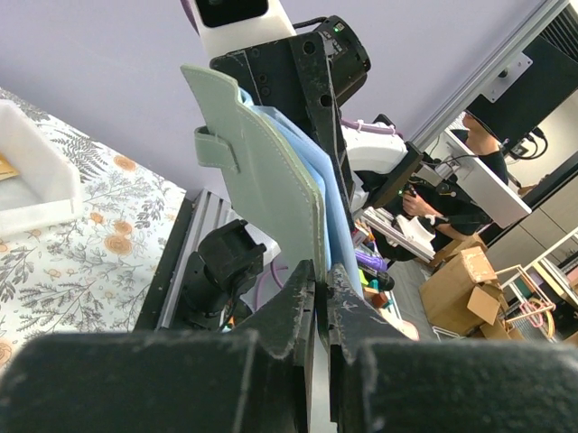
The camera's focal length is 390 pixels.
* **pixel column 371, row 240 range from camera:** 116.4 cm.
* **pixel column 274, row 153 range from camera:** 15.3 cm.
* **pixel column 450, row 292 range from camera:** 309.9 cm.
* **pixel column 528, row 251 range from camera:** 420.8 cm.
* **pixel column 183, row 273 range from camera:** 62.8 cm.
